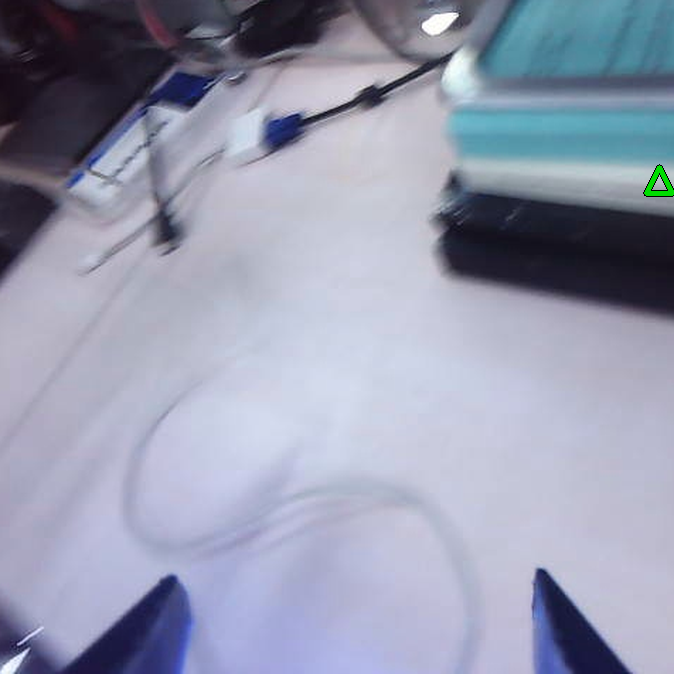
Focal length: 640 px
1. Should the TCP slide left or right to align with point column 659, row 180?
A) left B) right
B
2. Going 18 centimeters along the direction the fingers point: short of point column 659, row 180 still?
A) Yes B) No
A
